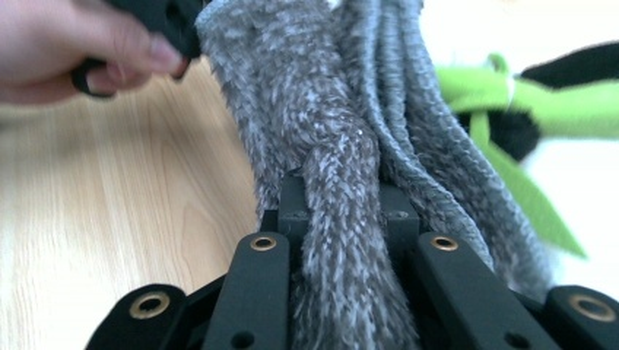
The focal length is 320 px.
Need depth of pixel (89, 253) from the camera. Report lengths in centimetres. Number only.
18.6

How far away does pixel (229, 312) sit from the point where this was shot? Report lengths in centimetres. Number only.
5.4

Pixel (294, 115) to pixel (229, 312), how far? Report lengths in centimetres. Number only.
7.0

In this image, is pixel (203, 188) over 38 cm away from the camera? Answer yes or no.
No

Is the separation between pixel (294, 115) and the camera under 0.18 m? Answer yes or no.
Yes

